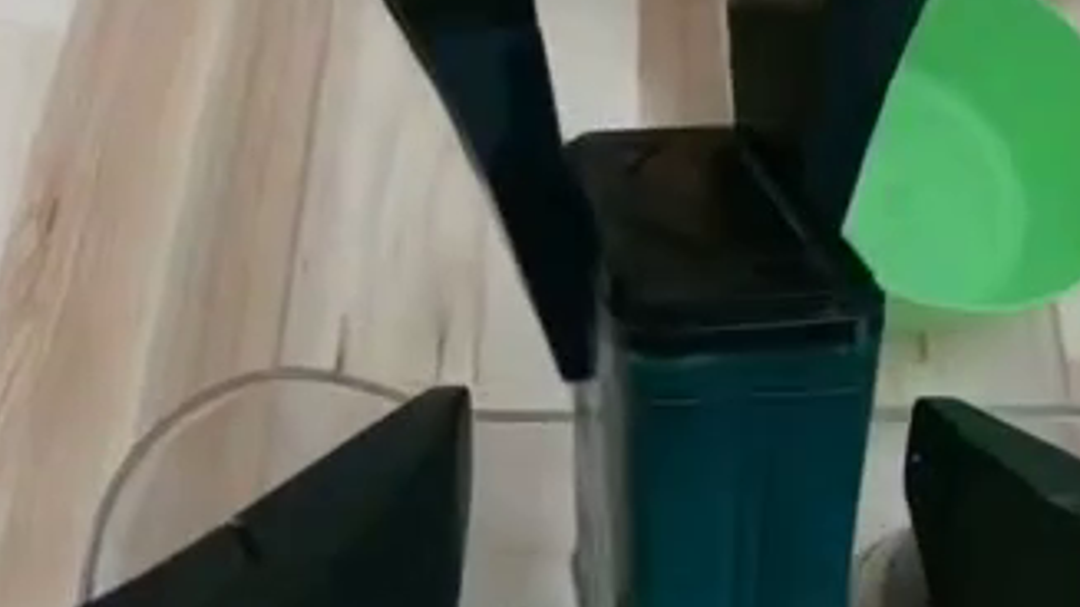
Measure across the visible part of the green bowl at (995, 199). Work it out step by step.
True size ≈ 9.4 cm
Opposite edges: (954, 310), (1060, 15)
Apparent size = √((1060 − 954)² + (310 − 15)²) = 313 px
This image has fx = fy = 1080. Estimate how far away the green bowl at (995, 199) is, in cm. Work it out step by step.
Distance = focal length × true size / apparent size = 1080 × 9.4 / 313 = 32.4 cm
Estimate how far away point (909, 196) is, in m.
0.335
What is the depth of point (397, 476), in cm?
8.2
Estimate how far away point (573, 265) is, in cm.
15.0
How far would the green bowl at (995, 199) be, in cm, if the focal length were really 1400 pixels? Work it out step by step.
Distance = focal length × true size / apparent size = 1400 × 9.4 / 313 = 42.0 cm
